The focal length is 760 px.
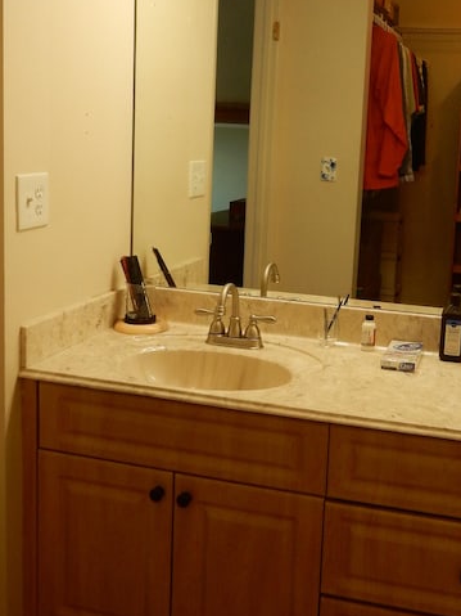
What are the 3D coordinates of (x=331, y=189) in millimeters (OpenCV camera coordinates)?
(297, -346, 2172)

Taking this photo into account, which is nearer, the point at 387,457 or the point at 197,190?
the point at 387,457

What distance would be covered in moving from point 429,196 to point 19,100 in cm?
109

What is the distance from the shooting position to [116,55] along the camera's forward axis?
2.10m

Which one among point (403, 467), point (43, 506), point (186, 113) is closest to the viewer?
point (403, 467)

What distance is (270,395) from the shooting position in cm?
171

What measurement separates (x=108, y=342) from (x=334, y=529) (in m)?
0.80

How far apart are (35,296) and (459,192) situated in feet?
3.74

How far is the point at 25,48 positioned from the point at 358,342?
1.14m

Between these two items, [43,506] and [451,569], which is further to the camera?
[43,506]

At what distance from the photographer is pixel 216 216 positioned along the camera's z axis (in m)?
2.30

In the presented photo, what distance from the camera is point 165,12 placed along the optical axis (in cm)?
219

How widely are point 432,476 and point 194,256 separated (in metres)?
1.05

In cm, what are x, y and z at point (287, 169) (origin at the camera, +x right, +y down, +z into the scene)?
(17, -41, 220)

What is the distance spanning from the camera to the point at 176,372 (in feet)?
6.82

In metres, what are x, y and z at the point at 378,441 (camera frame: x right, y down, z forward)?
(0.31, 0.28, 1.59)

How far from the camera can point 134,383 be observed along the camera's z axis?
70.2 inches

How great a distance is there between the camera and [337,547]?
167cm

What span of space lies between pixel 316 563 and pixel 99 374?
0.66 meters

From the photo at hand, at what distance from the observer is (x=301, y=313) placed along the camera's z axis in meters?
2.17

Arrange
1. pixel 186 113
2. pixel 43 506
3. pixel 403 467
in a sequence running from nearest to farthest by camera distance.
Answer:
1. pixel 403 467
2. pixel 43 506
3. pixel 186 113

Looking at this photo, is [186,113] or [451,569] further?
[186,113]

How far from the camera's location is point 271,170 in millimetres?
2228
